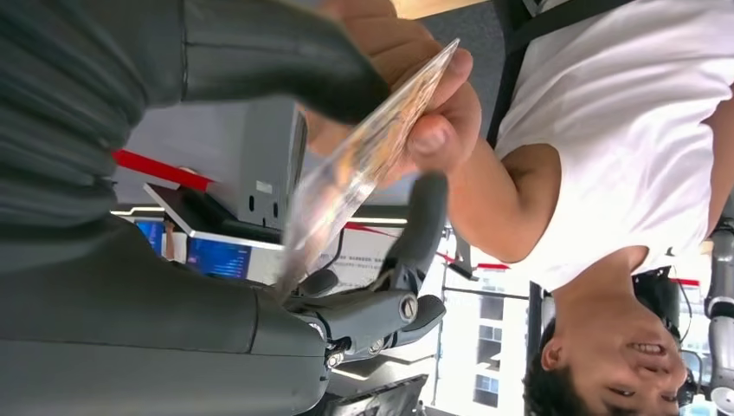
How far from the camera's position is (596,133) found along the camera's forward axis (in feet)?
1.681

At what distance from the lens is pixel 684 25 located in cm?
51.5

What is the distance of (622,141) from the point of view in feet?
1.656

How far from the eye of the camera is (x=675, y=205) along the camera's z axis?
1.726ft

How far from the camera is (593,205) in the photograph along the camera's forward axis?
1.676 feet

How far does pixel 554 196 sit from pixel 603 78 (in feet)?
0.626

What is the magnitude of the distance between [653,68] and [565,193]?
0.219 metres

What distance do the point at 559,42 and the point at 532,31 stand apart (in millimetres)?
55

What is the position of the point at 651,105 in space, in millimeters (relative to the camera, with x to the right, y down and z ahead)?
(391, -147, 505)

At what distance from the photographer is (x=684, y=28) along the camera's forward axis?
1.690 ft

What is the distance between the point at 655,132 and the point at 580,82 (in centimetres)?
12.2

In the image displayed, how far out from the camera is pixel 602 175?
507mm

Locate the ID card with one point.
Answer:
[363, 165]

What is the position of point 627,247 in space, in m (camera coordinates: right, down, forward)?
(0.385, 0.052, 0.544)

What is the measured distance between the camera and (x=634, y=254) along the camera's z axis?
0.545 m
